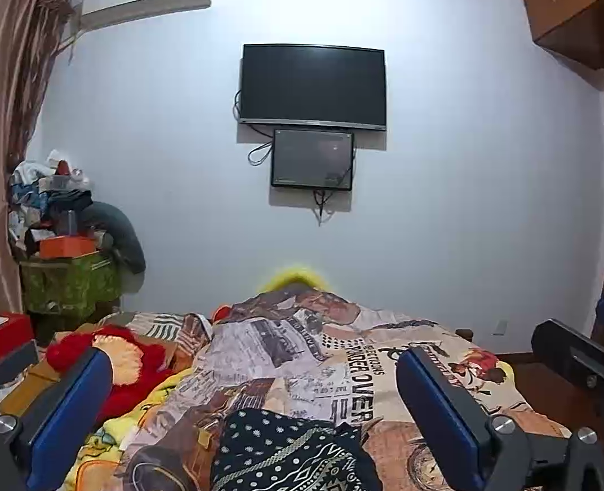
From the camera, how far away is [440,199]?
175.9 centimetres

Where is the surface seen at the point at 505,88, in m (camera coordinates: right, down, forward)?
(1.249, -0.923, 1.658)

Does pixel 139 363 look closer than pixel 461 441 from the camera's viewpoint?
No

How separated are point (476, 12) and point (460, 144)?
0.923 m

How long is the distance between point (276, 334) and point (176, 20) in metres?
1.839

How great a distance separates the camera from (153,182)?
1754 millimetres

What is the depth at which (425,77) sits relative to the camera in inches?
65.41

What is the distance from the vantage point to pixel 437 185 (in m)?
1.748

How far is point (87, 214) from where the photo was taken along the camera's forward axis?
1.471 metres

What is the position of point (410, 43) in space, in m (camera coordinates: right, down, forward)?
(0.642, -1.118, 1.631)

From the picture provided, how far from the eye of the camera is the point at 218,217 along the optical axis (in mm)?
1785

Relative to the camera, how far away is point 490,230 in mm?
1779

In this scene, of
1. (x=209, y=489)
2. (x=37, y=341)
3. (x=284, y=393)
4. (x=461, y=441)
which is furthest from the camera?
(x=37, y=341)

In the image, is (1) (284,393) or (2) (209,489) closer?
(2) (209,489)

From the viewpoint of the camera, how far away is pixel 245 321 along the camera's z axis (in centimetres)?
92.4

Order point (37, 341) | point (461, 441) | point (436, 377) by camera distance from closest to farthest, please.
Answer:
point (461, 441) < point (436, 377) < point (37, 341)

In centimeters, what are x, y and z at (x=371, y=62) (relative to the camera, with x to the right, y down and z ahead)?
(38.4, -94.2, 159.5)

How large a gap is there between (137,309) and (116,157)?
2.976ft

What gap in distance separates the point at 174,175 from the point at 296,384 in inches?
56.71

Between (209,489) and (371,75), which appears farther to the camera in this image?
(371,75)

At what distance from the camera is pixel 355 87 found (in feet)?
5.307

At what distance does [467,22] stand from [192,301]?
2351 mm

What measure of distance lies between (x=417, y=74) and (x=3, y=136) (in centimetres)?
230.3
